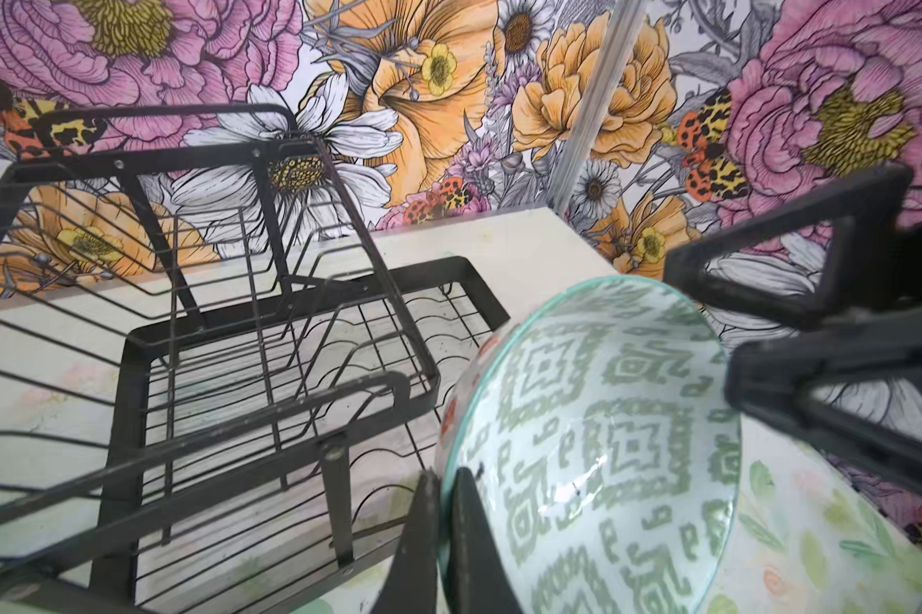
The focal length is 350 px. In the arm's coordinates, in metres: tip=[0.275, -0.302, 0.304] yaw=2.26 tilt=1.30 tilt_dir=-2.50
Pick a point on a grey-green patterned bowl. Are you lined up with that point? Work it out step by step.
Grey-green patterned bowl: at (598, 432)
Going straight down, the gripper lands at: (443, 494)
Gap right in the picture ≈ 0.067 m
Gap up in the picture ≈ 0.033 m
Picture right, in the arm's axes = (cos(yaw), sin(yaw)) = (cos(2.26), sin(2.26)) = (-0.636, 0.772)
Picture up, in the arm's axes = (-sin(yaw), cos(yaw)) = (-0.772, -0.636)
Move = gap right · picture right + gap up · picture up = 0.067 · (-0.636, 0.772) + 0.033 · (-0.772, -0.636) = (-0.068, 0.031) m
Target = tip + move = (0.275, -0.302) + (-0.068, 0.031) = (0.207, -0.271) m
Length of the move = √((-0.068)² + 0.031²) = 0.075 m
Lined up (within 0.02 m)? 0.075 ≥ 0.02, so no
